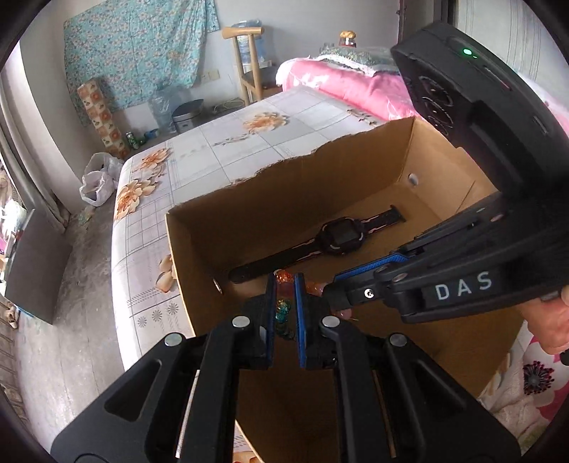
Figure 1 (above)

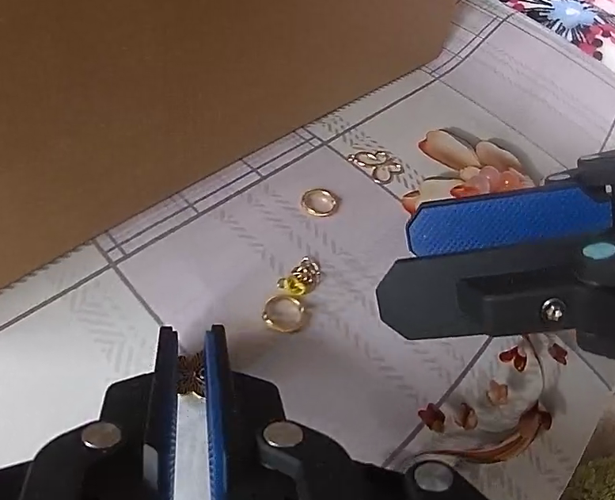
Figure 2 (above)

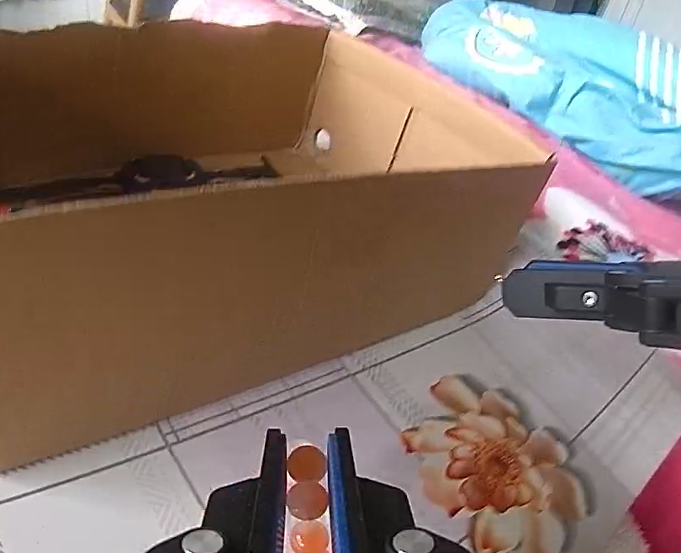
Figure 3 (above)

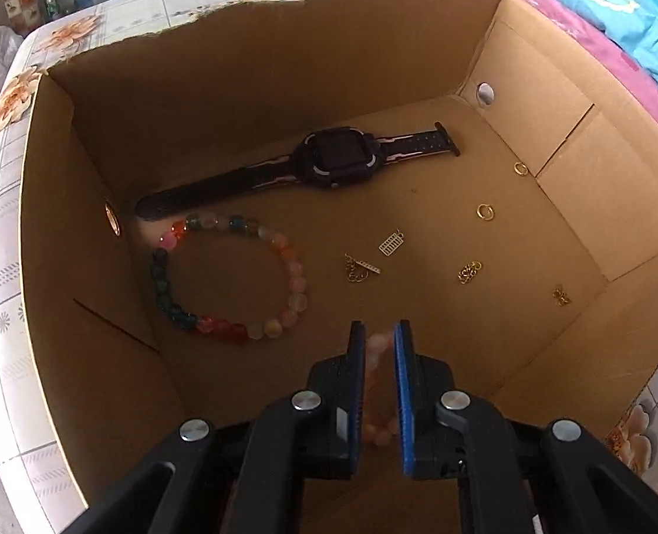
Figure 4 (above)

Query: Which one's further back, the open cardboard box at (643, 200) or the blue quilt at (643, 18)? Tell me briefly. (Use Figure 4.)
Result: The blue quilt is deeper.
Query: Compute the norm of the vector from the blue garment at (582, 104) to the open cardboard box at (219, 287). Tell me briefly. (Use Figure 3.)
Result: 27.4 inches or so.
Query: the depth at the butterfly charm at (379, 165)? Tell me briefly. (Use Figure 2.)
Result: That's 7.8 inches.
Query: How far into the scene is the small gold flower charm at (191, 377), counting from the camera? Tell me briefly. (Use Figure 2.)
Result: 5.0 inches, roughly.
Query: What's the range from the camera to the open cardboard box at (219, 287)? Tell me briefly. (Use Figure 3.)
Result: About 6.6 inches from the camera.
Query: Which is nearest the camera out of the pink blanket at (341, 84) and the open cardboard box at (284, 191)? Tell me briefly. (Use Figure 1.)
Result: That's the open cardboard box.
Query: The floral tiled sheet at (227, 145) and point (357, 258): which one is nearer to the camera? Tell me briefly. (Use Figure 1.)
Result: Point (357, 258) is closer.
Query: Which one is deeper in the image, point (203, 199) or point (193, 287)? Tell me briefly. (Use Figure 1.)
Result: Probably point (203, 199).
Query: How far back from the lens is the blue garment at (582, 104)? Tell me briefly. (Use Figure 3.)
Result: 26.6 inches from the camera.
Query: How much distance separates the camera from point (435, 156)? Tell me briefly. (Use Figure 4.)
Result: The camera is 9.7 inches from point (435, 156).
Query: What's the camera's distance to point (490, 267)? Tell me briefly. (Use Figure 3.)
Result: The depth is 12.2 inches.
